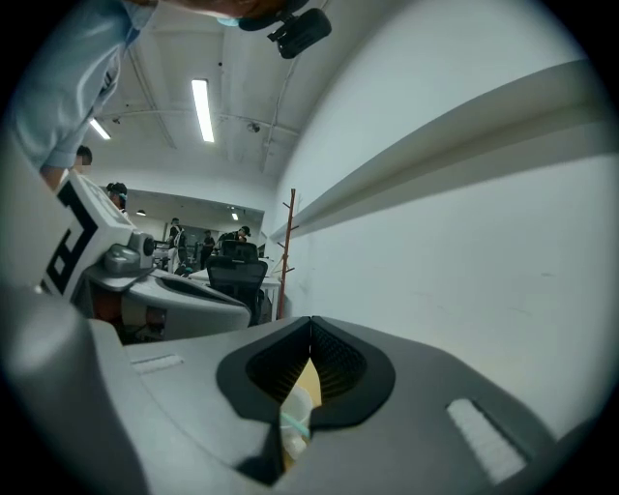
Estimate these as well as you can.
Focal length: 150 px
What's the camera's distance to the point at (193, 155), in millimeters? approximately 2587mm
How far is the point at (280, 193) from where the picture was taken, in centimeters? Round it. approximately 240cm
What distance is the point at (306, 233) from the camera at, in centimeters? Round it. approximately 145cm
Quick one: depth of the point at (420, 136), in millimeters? approximately 326mm
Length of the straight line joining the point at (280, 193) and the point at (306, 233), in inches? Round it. approximately 51in
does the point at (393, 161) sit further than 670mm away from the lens no
